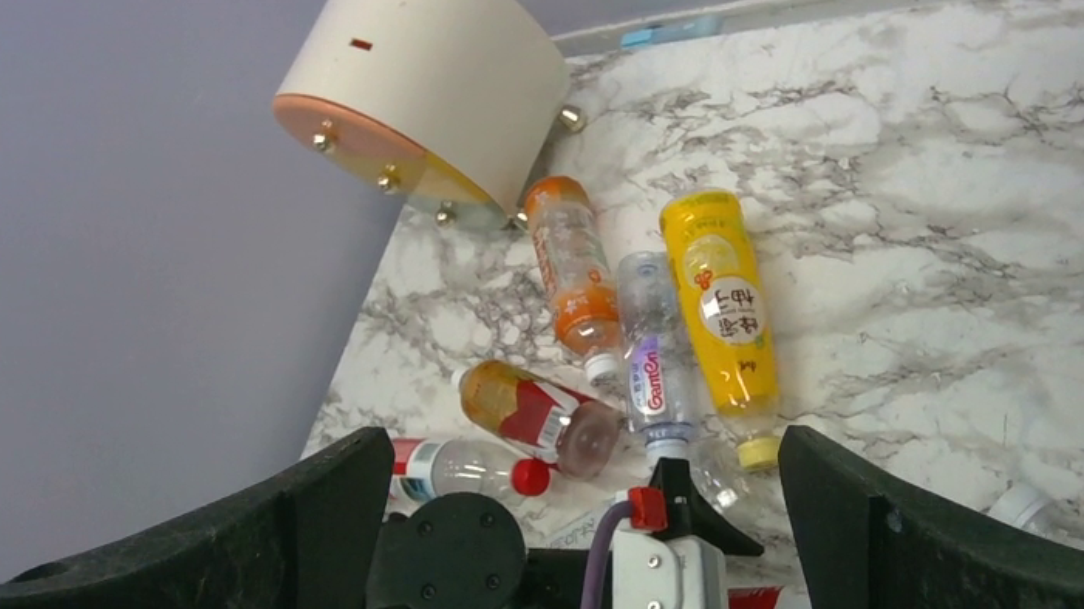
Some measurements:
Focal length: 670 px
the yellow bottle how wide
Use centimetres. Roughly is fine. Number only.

6

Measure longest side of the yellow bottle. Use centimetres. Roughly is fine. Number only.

22

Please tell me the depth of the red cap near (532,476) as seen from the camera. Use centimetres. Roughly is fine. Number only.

57

